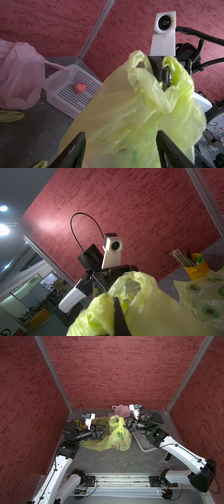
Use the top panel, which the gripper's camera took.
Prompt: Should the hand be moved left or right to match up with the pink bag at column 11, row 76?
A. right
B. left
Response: B

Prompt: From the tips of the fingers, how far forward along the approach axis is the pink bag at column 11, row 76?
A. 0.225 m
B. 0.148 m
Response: A

